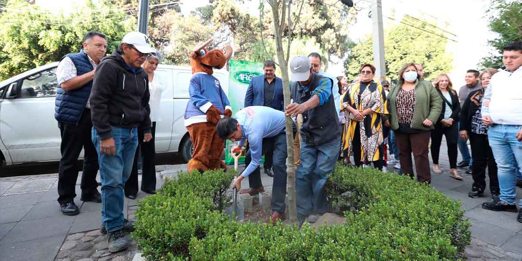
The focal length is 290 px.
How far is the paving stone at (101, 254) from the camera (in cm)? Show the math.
Endpoints: (93, 255), (111, 253)
Physical size ≈ 15.6 cm
Size in the image = √((111 − 93)² + (255 − 253)²) = 18 px
Distance = focal length × physical size ÷ size in the image = 290 × 15.6 ÷ 18 = 251.3 cm
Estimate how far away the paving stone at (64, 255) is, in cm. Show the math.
Endpoints: (55, 258), (70, 258)
Physical size ≈ 12.5 cm
Size in the image = 70 − 55 = 15 px
Distance = focal length × physical size ÷ size in the image = 290 × 12.5 ÷ 15 = 241.7 cm
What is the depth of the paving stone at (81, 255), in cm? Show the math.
Endpoints: (73, 259), (93, 259)
Physical size ≈ 17.0 cm
Size in the image = 93 − 73 = 20 px
Distance = focal length × physical size ÷ size in the image = 290 × 17.0 ÷ 20 = 246.5 cm
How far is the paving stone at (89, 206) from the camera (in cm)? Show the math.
Endpoints: (80, 206), (101, 208)
Physical size ≈ 24.6 cm
Size in the image = √((101 − 80)² + (208 − 206)²) = 21 px
Distance = focal length × physical size ÷ size in the image = 290 × 24.6 ÷ 21 = 339.7 cm
